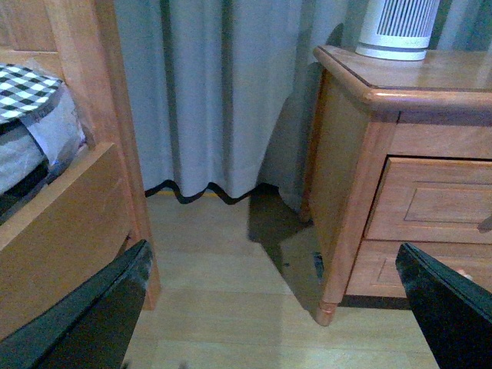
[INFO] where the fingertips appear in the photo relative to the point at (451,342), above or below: above
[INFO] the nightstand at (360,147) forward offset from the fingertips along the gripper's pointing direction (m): 0.31
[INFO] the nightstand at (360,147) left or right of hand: right
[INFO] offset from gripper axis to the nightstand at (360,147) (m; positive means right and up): 0.15, -0.09
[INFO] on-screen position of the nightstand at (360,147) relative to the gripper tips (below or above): above
